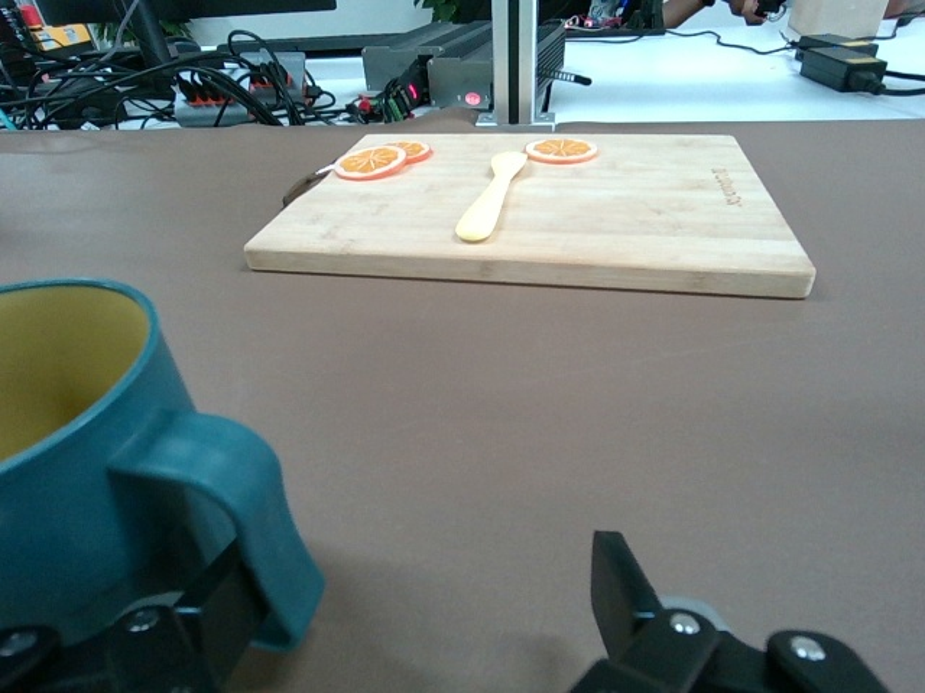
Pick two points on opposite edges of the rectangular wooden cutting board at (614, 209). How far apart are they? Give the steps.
True size ~ 32.3 cm
Opposite edges: (305, 193), (783, 218)
Size in pixels = sqrt((783 - 305)**2 + (218 - 193)**2) = 479 px
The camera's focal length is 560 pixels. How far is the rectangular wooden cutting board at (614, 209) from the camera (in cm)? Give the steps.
Depth = focal length * true size / size in pixels = 560 * 32.3 / 479 = 37.8 cm
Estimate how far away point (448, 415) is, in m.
0.241
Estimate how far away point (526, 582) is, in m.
0.178
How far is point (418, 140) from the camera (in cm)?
50.8
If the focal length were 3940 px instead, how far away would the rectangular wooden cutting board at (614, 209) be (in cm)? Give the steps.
Depth = focal length * true size / size in pixels = 3940 * 32.3 / 479 = 265.7 cm
